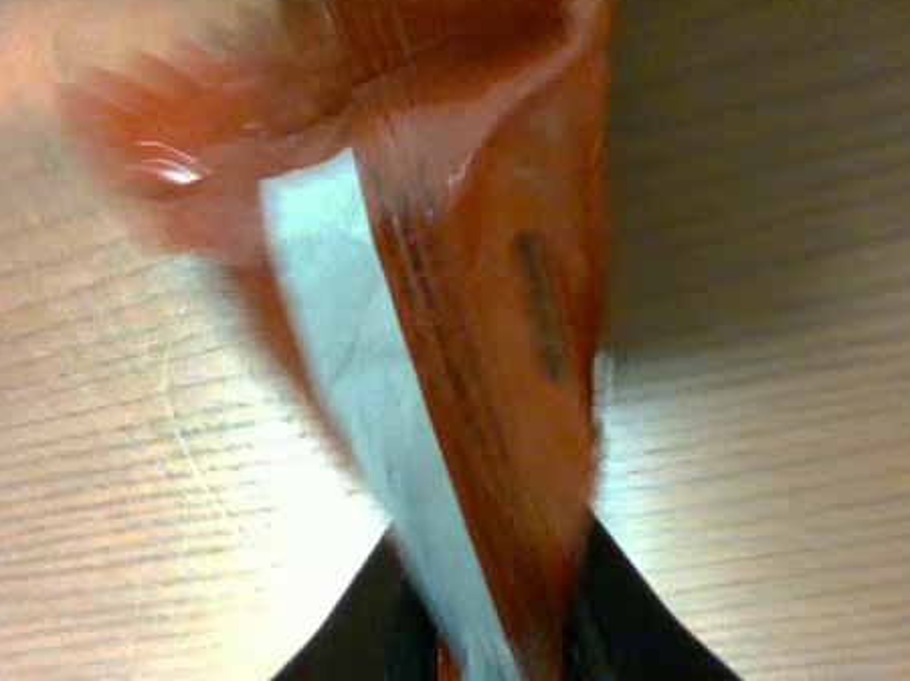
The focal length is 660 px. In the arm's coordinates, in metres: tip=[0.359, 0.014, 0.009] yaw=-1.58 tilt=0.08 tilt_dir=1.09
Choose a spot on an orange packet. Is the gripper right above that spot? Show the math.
Orange packet: at (411, 93)
Spot straight below the gripper: (482, 474)
Gap right in the image ≈ -0.009 m
Gap up in the image ≈ 0.062 m
Image right, in the arm's axes = (cos(yaw), sin(yaw)) = (cos(-1.58), sin(-1.58)) = (-0.009, -1.000)
Image up, in the arm's axes = (-sin(yaw), cos(yaw)) = (1.000, -0.009)
Move = gap right * image right + gap up * image up = -0.009 * (-0.009, -1.000) + 0.062 * (1.000, -0.009) = (0.062, 0.008) m
New position = tip + move = (0.359, 0.014) + (0.062, 0.008) = (0.421, 0.022) m
Distance to move = sqrt(0.062^2 + 0.008^2) = 0.063 m
Lined up (within 0.02 m)? 0.063 >= 0.02, so no
